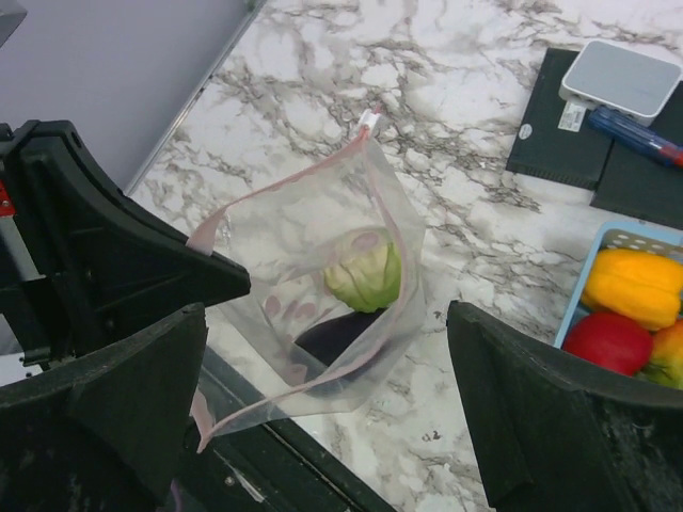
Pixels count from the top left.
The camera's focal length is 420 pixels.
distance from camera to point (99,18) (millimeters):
564
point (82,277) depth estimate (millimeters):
190
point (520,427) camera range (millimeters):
91
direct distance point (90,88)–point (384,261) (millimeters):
515
